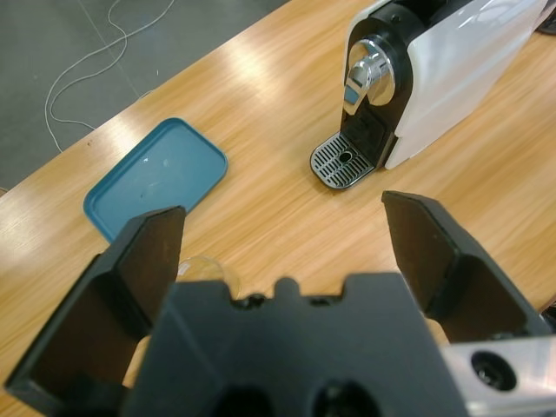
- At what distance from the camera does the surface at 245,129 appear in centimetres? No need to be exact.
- 46 cm
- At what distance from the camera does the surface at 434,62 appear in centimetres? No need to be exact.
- 22 cm
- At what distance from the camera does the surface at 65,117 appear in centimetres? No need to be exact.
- 155 cm
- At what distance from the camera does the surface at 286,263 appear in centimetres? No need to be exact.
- 39 cm
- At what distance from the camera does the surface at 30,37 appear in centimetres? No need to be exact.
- 181 cm
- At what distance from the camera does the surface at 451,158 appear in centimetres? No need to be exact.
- 40 cm
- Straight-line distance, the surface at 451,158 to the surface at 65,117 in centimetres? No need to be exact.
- 204 cm
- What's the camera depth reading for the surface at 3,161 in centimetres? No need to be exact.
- 153 cm
